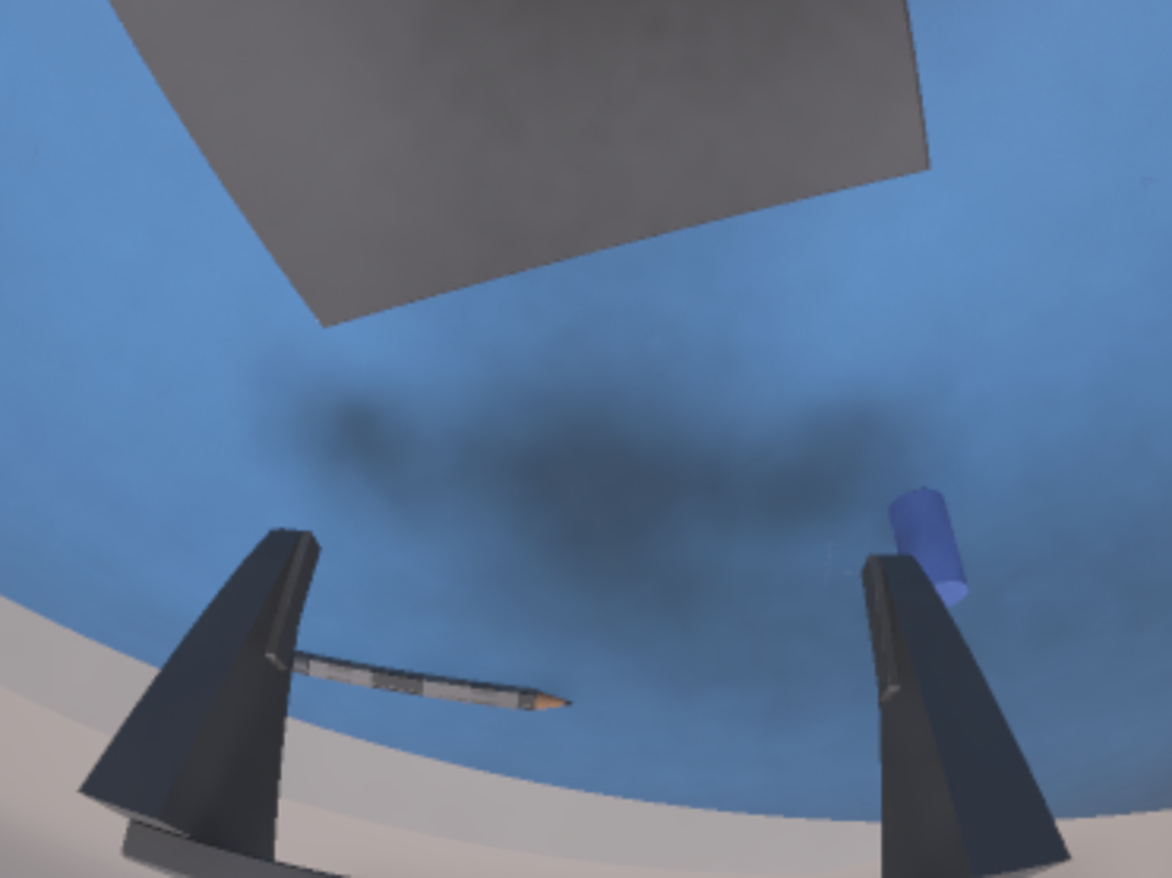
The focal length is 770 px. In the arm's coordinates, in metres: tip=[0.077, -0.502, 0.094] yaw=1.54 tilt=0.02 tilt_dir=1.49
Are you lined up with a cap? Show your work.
Cap: pixel (930, 541)
Where the gripper would land: (597, 349)
Error right in the picture: about 0.081 m
Error up in the picture: about -0.048 m
Picture right, in the arm's axes = (cos(yaw), sin(yaw)) = (cos(1.54), sin(1.54)) = (0.031, 1.000)
Picture up, in the arm's axes = (-sin(yaw), cos(yaw)) = (-1.000, 0.031)
Move = error right * picture right + error up * picture up = 0.081 * (0.031, 1.000) + (-0.048) * (-1.000, 0.031) = (0.051, 0.080) m
New position = tip + move = (0.077, -0.502) + (0.051, 0.080) = (0.128, -0.422) m
Length of the move = sqrt(0.051^2 + 0.080^2) = 0.095 m
Lined up (within 0.02 m)? 0.095 >= 0.02, so no
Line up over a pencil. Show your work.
Pencil: pixel (424, 683)
Where the gripper would land: (597, 349)
Error right in the picture: about -0.074 m
Error up in the picture: about -0.174 m
Picture right, in the arm's axes = (cos(yaw), sin(yaw)) = (cos(1.54), sin(1.54)) = (0.031, 1.000)
Picture up, in the arm's axes = (-sin(yaw), cos(yaw)) = (-1.000, 0.031)
Move = error right * picture right + error up * picture up = -0.074 * (0.031, 1.000) + (-0.174) * (-1.000, 0.031) = (0.172, -0.079) m
New position = tip + move = (0.077, -0.502) + (0.172, -0.079) = (0.249, -0.581) m
Length of the move = sqrt(0.172^2 + (-0.079)^2) = 0.189 m
Lined up already (within 0.02 m)? 0.189 >= 0.02, so no
